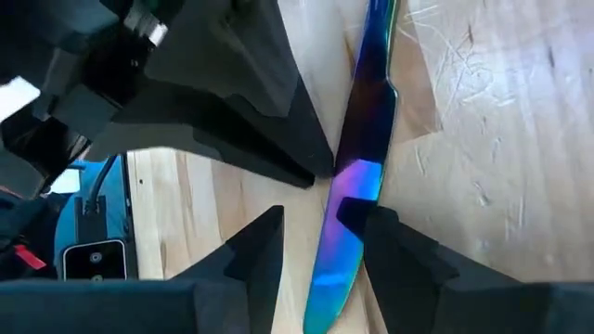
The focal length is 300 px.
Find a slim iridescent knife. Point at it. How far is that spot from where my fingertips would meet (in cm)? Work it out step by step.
Where the fingertips would meet: pixel (326, 218), depth: about 10.9 cm
Slim iridescent knife: pixel (364, 145), depth: about 10.4 cm
Forward = object depth - fingertip depth = 10.4 - 10.9 = -0.5 cm
Right of the fingertips: about 1.3 cm
Down from the fingertips: about -2.6 cm
Total distance = sqrt(forward^2 + right^2 + down^2) = sqrt((-0.5)^2 + 1.3^2 + (-2.6)^2) = 2.9 cm
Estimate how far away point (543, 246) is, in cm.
7.6
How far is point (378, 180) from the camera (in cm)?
10.1
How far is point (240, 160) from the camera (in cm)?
9.8
